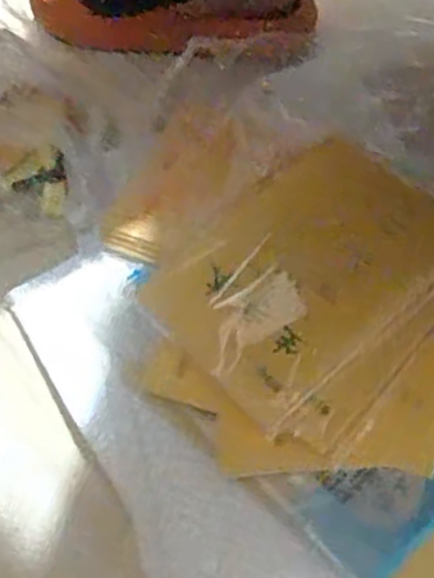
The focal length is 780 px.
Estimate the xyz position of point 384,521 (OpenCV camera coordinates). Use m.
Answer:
(0.091, 0.124, 0.428)

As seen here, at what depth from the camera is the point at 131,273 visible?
56.2 centimetres

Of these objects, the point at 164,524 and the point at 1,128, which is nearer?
the point at 164,524

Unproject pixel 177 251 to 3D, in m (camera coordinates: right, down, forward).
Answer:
(-0.027, -0.027, 0.546)

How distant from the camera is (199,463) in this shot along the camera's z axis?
473 mm

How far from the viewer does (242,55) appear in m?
0.58

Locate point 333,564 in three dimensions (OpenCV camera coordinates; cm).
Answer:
(6.2, 14.5, 42.5)

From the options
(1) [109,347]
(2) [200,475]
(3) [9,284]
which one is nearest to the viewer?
(2) [200,475]

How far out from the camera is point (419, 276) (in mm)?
506

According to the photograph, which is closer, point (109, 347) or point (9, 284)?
point (109, 347)

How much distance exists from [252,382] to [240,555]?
3.87 inches

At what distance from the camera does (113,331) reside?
542mm

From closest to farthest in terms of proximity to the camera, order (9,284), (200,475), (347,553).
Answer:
1. (347,553)
2. (200,475)
3. (9,284)

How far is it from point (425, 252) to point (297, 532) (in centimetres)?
19.9

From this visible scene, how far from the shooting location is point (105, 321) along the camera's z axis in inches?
21.66

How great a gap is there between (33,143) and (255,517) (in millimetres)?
343

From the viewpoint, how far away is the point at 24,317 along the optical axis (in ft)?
1.90

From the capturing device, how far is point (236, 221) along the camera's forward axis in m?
0.54

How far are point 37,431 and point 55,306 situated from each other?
8.9cm

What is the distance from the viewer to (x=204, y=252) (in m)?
0.53

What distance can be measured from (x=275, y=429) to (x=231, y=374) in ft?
0.15

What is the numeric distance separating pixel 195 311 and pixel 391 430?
149 mm

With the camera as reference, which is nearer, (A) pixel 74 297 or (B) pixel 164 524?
(B) pixel 164 524
